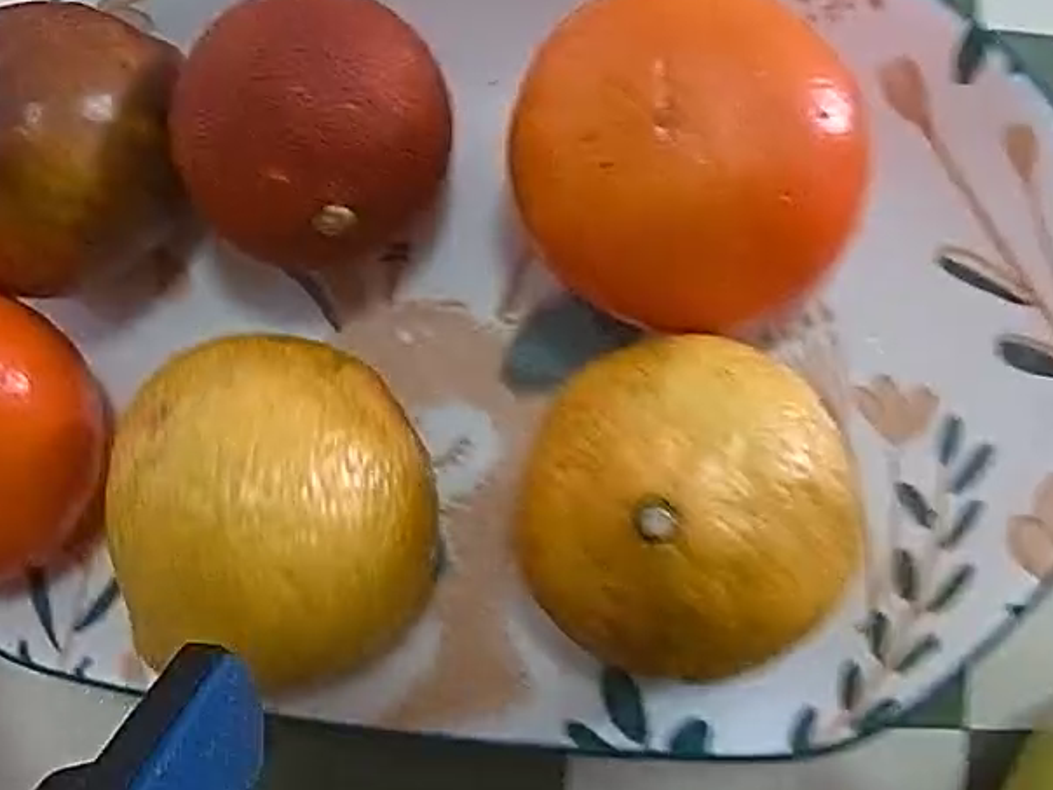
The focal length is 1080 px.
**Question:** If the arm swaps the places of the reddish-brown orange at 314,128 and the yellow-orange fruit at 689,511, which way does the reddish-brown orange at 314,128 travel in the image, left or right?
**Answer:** right

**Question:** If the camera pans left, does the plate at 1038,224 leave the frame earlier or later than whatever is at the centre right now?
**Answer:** earlier

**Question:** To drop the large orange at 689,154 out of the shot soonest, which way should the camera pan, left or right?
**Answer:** left

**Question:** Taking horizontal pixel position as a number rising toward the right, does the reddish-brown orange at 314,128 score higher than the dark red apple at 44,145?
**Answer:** yes

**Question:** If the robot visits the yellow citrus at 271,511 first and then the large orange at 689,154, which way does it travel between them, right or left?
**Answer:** right

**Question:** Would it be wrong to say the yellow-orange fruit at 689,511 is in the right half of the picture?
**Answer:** no

